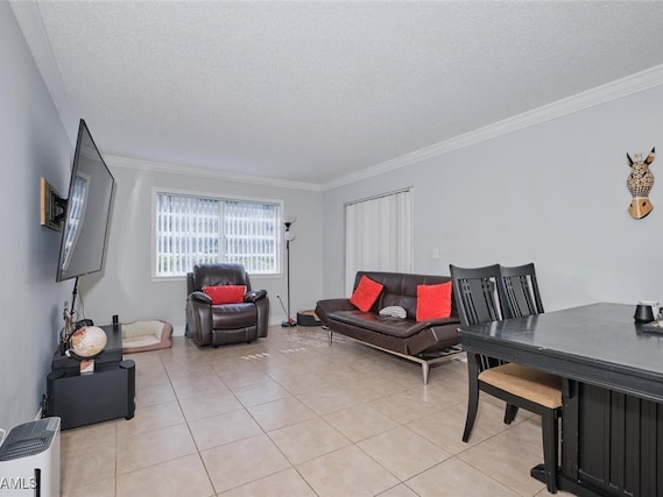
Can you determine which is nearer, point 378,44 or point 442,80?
point 378,44

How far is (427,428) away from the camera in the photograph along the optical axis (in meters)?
2.23

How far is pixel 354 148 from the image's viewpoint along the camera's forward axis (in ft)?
13.6

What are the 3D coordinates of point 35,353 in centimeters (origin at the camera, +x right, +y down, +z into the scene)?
(-188, 67, 215)

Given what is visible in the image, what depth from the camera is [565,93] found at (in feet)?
9.10

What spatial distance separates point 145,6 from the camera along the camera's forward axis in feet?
5.85

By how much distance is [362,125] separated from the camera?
3416 mm

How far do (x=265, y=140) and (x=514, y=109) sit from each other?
98.5 inches

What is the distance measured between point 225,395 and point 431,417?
1610 mm

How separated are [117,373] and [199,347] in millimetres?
1958

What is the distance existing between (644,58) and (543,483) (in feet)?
8.95

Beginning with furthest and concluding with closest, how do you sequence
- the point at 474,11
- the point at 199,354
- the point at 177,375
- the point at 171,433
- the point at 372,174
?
1. the point at 372,174
2. the point at 199,354
3. the point at 177,375
4. the point at 171,433
5. the point at 474,11

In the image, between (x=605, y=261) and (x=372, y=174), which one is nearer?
(x=605, y=261)

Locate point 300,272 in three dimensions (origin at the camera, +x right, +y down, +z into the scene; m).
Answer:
(-0.55, 0.43, 6.00)

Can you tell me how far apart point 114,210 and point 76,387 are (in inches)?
117

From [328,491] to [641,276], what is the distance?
259 cm

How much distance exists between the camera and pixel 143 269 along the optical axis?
4.68 metres

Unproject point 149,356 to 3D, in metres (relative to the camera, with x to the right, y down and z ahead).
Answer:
(-2.03, 1.21, 3.78)

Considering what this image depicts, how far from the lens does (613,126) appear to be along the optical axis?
2.65 meters

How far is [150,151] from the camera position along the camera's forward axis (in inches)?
167

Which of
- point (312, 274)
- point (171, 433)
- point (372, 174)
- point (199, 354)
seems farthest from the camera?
point (312, 274)

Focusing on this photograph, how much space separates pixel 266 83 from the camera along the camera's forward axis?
2.56 m

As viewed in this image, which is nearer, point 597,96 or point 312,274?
point 597,96
